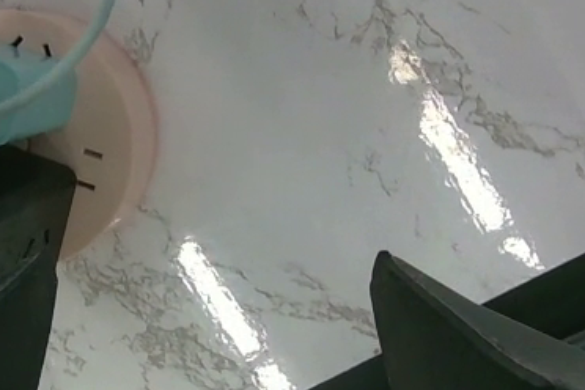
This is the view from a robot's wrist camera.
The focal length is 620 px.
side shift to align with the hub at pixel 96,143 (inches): 2 to the left
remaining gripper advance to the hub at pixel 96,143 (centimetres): 9
